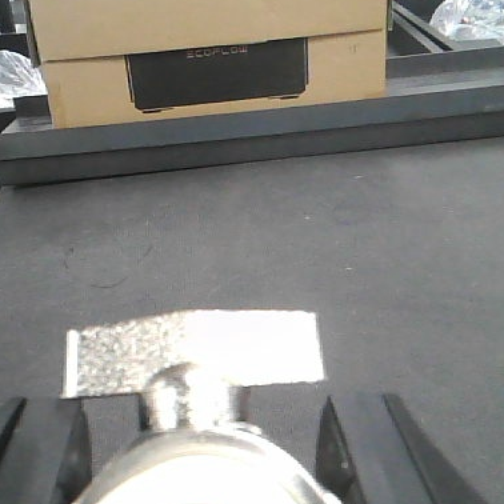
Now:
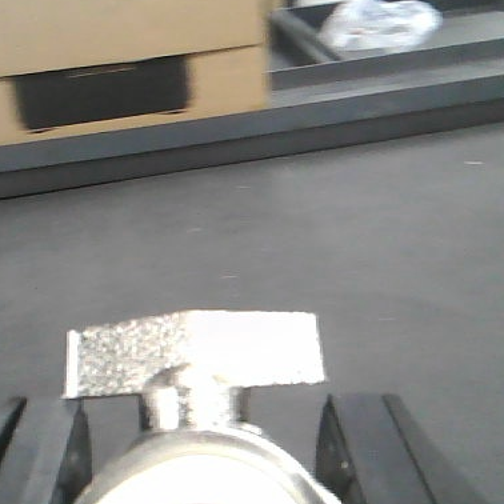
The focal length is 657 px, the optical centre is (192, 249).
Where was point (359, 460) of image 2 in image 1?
on the gripper
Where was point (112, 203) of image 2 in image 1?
[221, 186]
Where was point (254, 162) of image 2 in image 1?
[366, 151]
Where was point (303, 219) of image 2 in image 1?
[423, 213]
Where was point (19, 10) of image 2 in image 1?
out of view
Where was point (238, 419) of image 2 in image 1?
on the gripper
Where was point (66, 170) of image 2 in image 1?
[176, 150]
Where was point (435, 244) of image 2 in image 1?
out of view
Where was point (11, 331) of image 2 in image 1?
[127, 307]
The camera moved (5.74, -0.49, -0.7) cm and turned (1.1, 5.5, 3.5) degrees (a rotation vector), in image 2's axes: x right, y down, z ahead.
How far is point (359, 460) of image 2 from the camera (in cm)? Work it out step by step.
Match in image 1: it moves with the camera, so can't triangulate
Depth by eye ~ 9.1 cm
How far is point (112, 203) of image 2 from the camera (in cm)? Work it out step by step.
Match in image 1: (221, 186)
Lens distortion: small
Without the rotation = (221, 186) rotated by (-1.1, -5.5, -3.5) degrees = (154, 199)
Parallax in x = 154 - 112 = 42 px
Pixels from centre = 154 - 192 = -38 px
Depth = (focal length * move right - pixels from centre * move ahead) / parallax = (657 * 5.74 - (-38) * (-0.7)) / 42 = (3771.18 - 26.6) / 42 = 3744.58 / 42 = 89.2 cm
